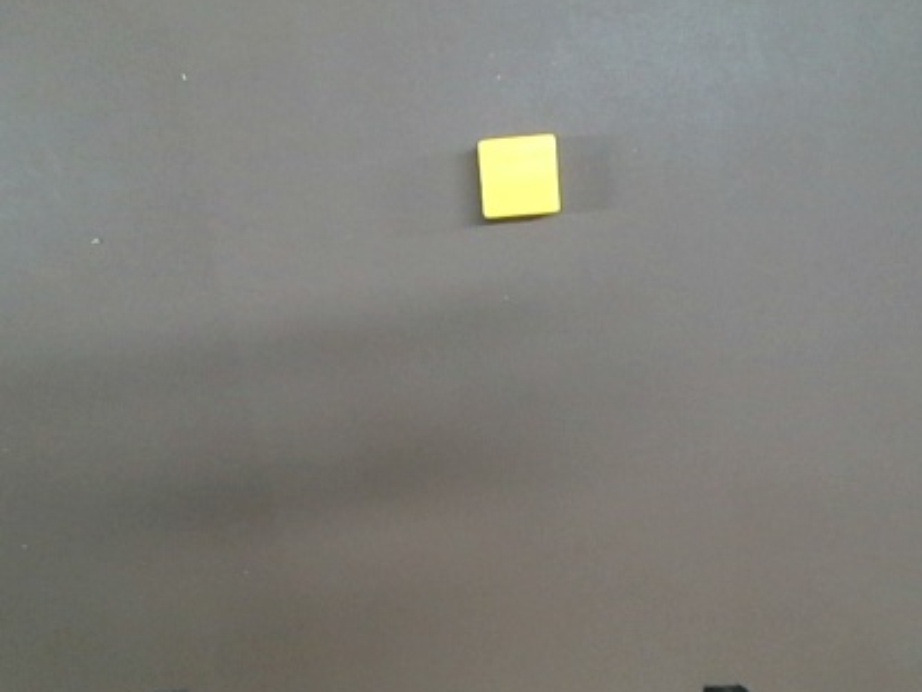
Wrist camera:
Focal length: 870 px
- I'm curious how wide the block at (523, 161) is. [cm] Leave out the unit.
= 5.1
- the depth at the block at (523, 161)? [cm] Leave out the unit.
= 56.6
